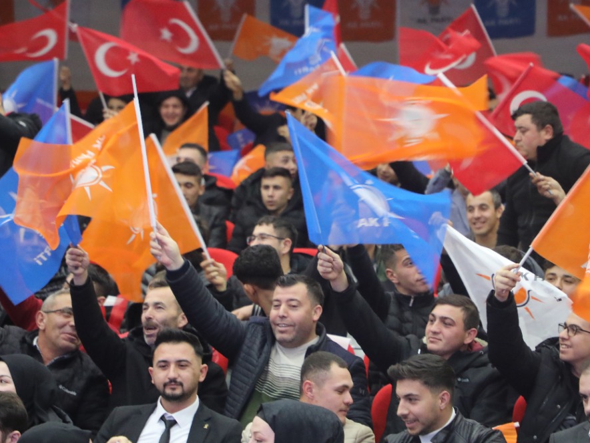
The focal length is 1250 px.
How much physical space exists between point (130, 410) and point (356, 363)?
121cm

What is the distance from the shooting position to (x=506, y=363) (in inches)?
242

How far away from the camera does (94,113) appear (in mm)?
12622

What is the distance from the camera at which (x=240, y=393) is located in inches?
253

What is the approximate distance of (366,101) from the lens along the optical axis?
24.7 feet

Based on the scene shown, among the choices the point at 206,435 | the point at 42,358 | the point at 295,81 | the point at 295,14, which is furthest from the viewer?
the point at 295,14

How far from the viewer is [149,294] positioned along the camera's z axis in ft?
23.1

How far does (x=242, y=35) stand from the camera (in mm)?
11782

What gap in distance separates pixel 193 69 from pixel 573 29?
4609mm

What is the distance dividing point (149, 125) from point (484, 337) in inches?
218

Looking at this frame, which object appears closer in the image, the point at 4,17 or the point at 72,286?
the point at 72,286

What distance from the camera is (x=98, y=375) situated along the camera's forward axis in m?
6.91

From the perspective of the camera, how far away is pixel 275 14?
14.8 meters

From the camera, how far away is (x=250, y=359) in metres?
6.50

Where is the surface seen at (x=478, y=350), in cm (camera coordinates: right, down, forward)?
(96, 67, 649)

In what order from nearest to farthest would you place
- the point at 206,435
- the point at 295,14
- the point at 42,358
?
the point at 206,435
the point at 42,358
the point at 295,14

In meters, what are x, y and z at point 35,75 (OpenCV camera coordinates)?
(-2.18, -1.23, 10.63)

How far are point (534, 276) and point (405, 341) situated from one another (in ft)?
2.59

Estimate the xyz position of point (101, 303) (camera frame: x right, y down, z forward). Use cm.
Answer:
(-122, 52, 794)

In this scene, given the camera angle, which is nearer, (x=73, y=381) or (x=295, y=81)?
(x=73, y=381)

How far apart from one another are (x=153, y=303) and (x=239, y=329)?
2.00ft

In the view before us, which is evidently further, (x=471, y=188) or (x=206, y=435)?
(x=471, y=188)

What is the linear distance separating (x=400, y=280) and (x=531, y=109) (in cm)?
172
